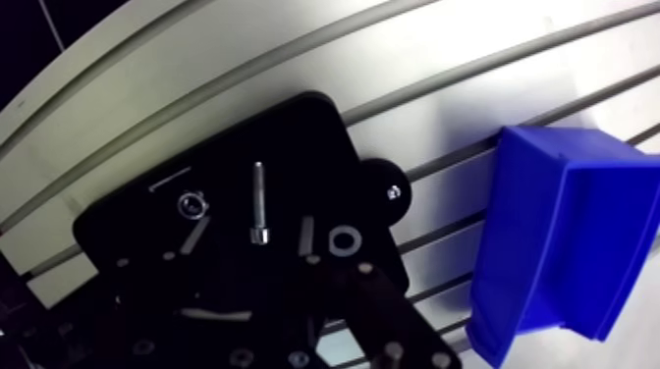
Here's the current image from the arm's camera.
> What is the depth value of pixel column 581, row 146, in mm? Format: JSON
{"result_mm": 176}
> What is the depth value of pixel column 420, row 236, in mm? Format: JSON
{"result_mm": 256}
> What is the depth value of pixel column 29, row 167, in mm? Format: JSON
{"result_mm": 216}
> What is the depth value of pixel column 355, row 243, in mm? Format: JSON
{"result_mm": 240}
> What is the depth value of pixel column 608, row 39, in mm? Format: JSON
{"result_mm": 191}
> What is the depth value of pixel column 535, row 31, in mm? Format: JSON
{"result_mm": 191}
